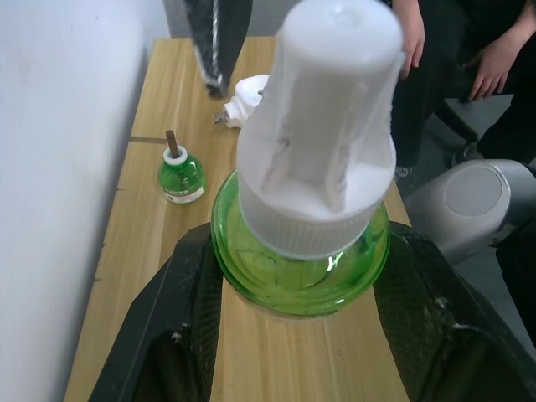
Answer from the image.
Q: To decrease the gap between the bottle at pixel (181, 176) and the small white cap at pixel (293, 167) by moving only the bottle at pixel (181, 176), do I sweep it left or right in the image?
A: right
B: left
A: A
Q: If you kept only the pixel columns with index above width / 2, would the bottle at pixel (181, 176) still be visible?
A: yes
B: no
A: B
